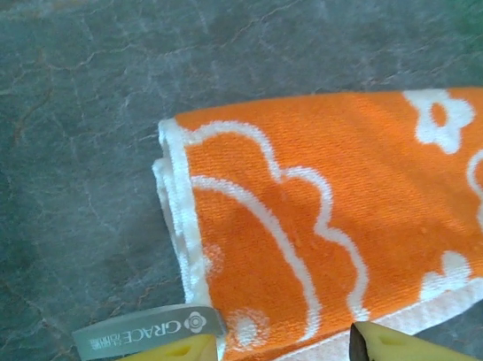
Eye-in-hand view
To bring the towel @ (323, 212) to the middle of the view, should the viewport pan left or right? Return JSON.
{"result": "right"}
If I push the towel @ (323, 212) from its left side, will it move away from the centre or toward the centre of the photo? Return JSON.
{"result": "away from the centre"}
